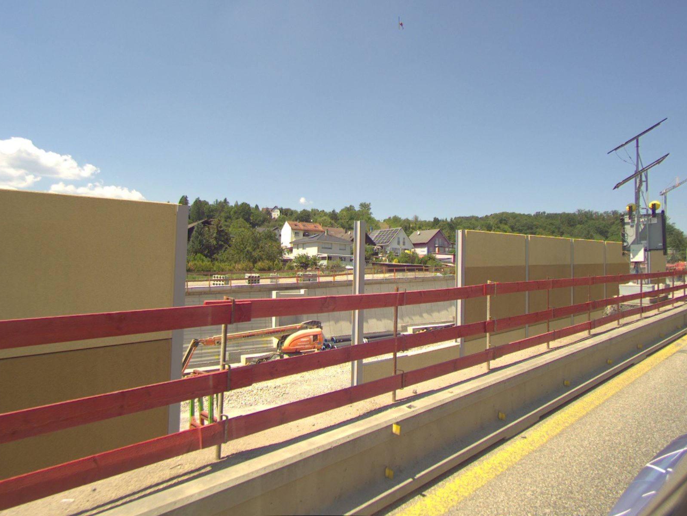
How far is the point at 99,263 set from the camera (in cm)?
708

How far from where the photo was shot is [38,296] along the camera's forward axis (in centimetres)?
645

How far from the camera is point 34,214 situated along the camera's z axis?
21.1ft

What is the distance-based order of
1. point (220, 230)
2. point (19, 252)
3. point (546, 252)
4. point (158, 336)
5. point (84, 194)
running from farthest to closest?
point (220, 230), point (158, 336), point (546, 252), point (84, 194), point (19, 252)

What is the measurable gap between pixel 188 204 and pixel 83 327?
2.80m

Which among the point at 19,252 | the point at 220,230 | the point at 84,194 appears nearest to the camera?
the point at 19,252

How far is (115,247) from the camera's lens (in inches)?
285

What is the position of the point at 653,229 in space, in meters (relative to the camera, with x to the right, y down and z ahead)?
(11.61, -1.02, 16.75)

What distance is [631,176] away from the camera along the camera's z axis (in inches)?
625

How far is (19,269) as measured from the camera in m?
6.29

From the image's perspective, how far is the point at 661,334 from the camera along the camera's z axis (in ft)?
25.5

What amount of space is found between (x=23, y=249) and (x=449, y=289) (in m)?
6.36

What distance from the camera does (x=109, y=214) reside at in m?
7.18

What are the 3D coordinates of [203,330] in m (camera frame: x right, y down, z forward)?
(-10.10, 5.06, 30.24)

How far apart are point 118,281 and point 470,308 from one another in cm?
1153

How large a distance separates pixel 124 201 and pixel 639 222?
17903 millimetres

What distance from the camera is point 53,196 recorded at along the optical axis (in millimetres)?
6603

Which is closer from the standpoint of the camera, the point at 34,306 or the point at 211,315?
the point at 34,306

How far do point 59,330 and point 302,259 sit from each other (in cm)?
7170

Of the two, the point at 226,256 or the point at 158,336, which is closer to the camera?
the point at 158,336

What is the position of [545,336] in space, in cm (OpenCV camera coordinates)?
(881, 331, 1925)

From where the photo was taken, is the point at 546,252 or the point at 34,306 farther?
the point at 546,252

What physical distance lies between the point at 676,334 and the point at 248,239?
65.7 m
